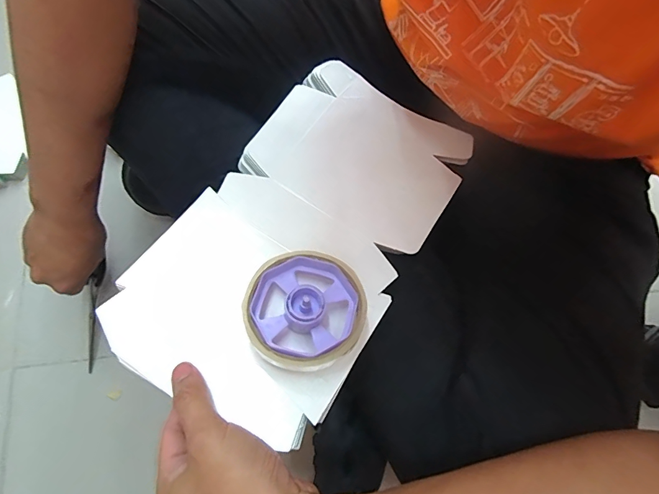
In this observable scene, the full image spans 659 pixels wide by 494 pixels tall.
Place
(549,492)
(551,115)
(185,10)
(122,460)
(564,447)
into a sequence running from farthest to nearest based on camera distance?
1. (122,460)
2. (185,10)
3. (551,115)
4. (564,447)
5. (549,492)

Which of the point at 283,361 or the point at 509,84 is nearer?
the point at 283,361

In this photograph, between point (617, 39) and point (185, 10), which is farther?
point (185, 10)

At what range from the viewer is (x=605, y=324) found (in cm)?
34.9

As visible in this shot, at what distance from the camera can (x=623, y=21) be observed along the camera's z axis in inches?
7.52

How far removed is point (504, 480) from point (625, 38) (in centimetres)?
22.9

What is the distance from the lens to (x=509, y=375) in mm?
359

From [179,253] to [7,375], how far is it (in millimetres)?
364

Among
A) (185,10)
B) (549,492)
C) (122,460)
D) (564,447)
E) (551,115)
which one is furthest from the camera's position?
(122,460)

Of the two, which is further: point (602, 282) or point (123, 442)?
point (123, 442)

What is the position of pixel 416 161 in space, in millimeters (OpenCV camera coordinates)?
(81, -80, 375)

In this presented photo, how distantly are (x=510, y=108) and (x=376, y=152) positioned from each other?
11.9 centimetres

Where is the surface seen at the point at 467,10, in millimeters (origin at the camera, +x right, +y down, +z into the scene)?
(98, -170, 287)

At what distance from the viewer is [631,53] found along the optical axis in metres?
0.20

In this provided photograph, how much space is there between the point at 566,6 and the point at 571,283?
26.4cm

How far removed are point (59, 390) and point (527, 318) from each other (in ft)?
1.79

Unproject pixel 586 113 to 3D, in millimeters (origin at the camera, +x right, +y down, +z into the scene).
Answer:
(155, -81, 244)

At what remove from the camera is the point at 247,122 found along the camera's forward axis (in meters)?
0.39

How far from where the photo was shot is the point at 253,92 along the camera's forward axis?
15.16 inches

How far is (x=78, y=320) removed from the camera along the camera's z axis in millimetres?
515

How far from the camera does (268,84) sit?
387 mm

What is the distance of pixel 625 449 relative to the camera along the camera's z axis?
20.8cm

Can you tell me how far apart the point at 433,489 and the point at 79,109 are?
0.36m
